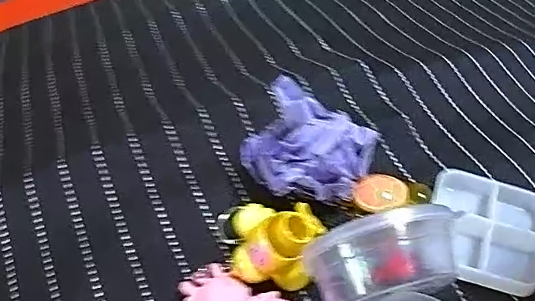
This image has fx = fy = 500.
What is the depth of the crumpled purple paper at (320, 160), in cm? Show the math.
Physical size ≈ 4.8 cm
Endpoints: (266, 126), (356, 183)
Apparent size = √((356 - 266)² + (183 - 126)²) = 107 px
Distance = focal length × physical size / apparent size = 500 × 4.8 / 107 = 22.4 cm
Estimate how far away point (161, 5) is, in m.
0.360
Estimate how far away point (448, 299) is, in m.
0.207
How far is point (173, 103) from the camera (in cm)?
27.7
